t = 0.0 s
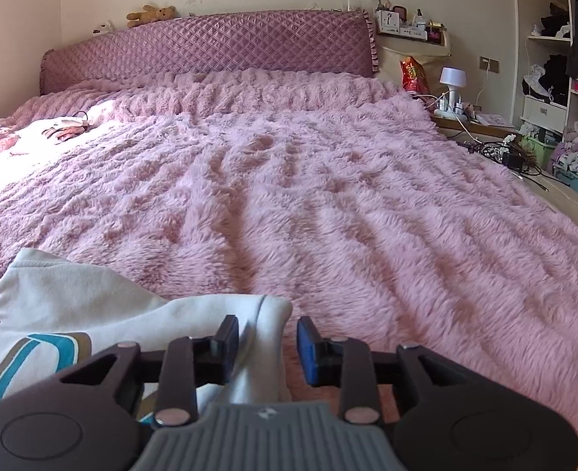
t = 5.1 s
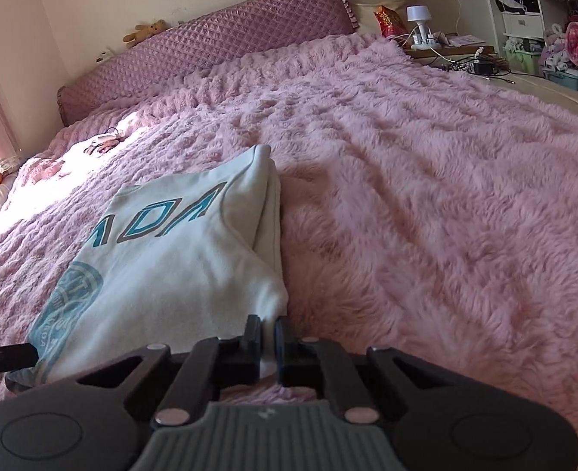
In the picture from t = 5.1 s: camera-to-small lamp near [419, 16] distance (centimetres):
101.0
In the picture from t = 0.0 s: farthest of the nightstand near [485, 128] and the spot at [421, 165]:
nightstand near [485, 128]
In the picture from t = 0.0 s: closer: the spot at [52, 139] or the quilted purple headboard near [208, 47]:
spot at [52, 139]
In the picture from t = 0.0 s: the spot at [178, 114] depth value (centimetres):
110.4
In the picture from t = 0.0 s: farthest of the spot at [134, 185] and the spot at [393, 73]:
spot at [393, 73]
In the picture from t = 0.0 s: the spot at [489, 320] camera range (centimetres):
19.2
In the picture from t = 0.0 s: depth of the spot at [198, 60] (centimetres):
143.2
